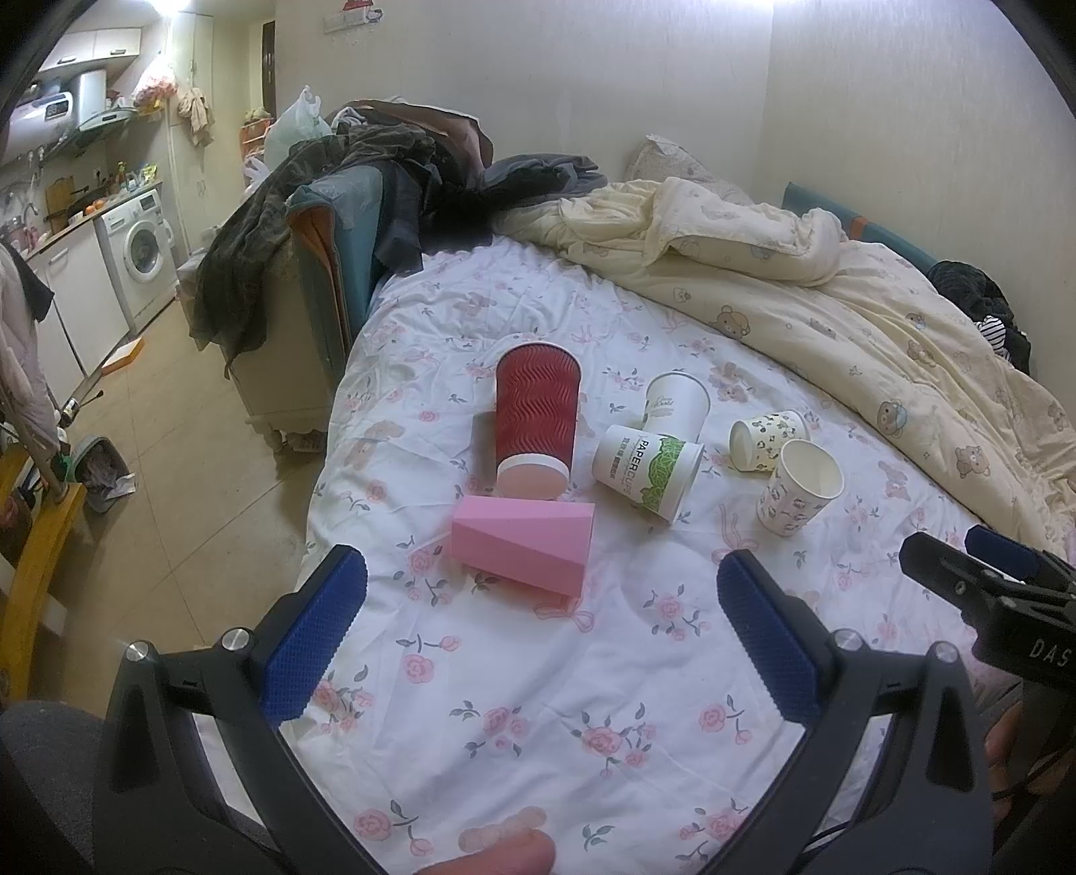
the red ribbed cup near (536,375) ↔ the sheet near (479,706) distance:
271mm.
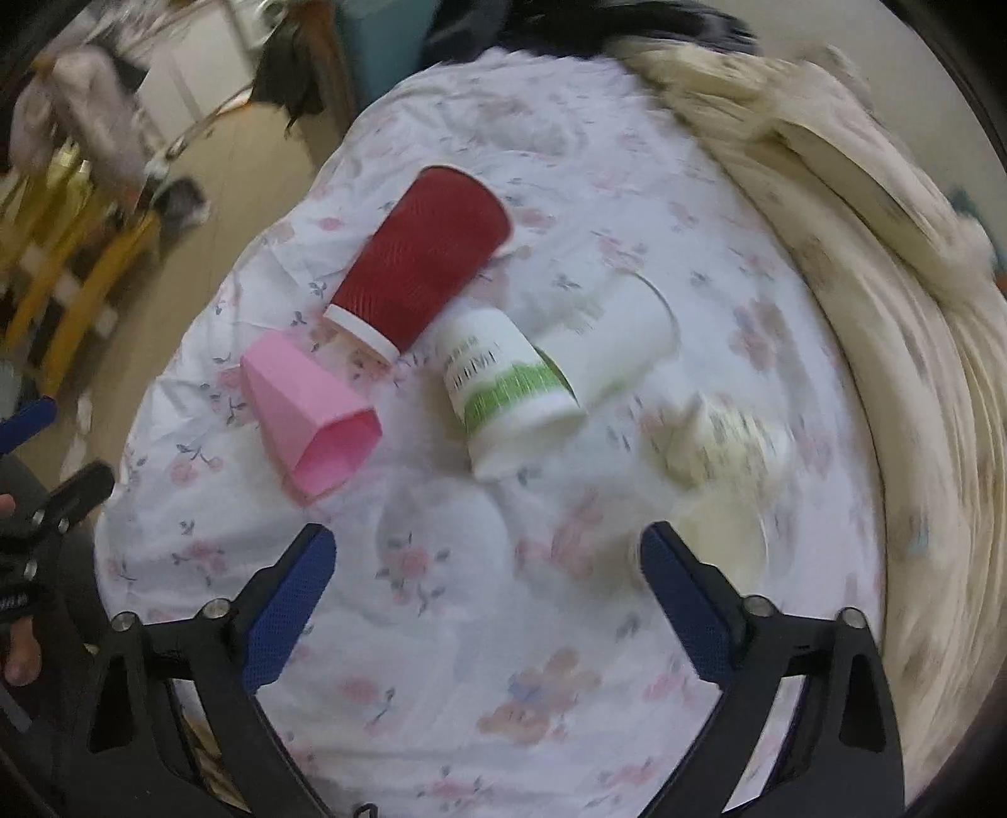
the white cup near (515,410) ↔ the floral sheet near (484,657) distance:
153mm.
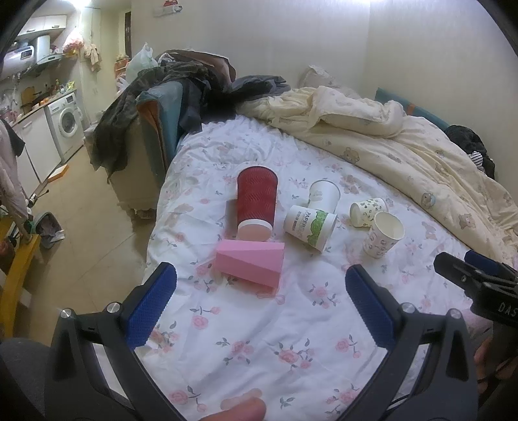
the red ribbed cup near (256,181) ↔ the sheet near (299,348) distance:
289mm.
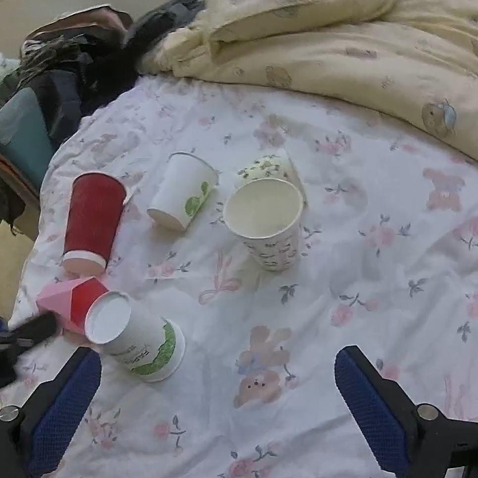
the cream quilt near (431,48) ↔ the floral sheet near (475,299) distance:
419mm.
